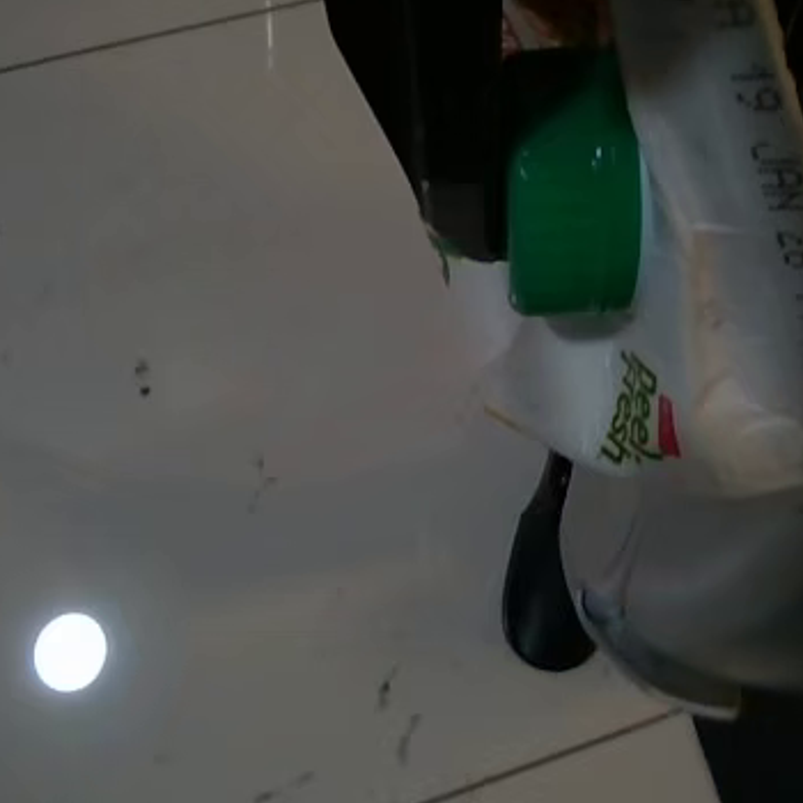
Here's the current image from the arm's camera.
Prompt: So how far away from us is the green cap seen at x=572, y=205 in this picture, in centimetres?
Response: About 8.4 centimetres from the camera.

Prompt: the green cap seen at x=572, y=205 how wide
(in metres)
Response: Probably around 0.012 metres.

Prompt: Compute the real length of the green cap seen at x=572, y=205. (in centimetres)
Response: 2.1 centimetres, roughly.

